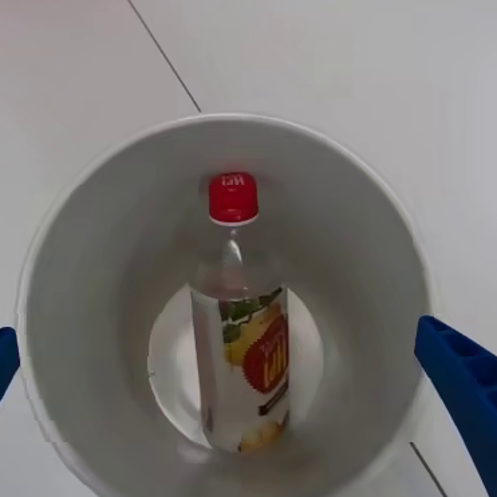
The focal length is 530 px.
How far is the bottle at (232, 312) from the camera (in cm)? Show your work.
Actual size ≈ 6.3 cm
Opposite edges: (192, 315), (286, 308)
Apparent size = √((286 - 192)² + (315 - 308)²) = 94 px
Depth = focal length × actual size / apparent size = 530 × 6.3 / 94 = 35.5 cm
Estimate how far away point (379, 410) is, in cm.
27.6
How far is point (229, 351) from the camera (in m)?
0.347
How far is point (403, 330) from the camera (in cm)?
28.2
